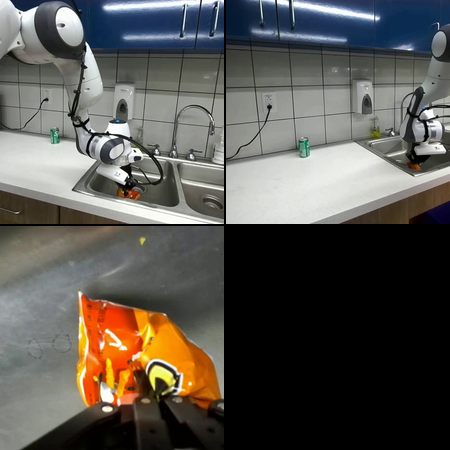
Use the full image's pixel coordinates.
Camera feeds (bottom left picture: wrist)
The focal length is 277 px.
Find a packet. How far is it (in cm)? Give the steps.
Position in the image: (113, 328)
Edge pixels: (78, 349), (202, 350)
Apparent size = √((202 − 78)² + (350 − 349)²) = 124 px
Actual size ≈ 6.9 cm
Depth = focal length × actual size / apparent size = 277 × 6.9 / 124 = 15.4 cm
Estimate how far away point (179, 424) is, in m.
0.11
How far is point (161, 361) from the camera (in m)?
0.14
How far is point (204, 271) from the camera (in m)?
0.18
